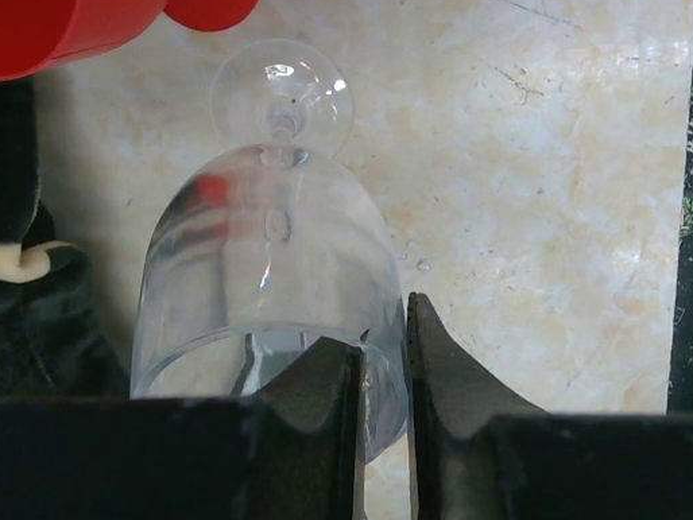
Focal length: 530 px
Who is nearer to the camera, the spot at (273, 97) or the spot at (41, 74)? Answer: spot at (273, 97)
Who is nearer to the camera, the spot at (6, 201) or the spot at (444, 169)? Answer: spot at (6, 201)
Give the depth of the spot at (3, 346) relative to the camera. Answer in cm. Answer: 30.6
